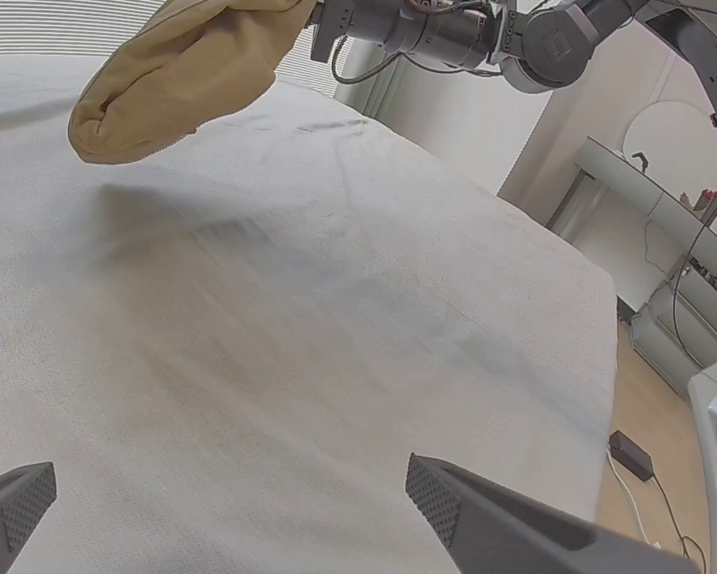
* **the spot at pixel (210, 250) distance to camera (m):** 0.35
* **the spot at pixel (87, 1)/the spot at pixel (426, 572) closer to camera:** spot at pixel (426, 572)
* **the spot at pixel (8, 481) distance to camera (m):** 0.05
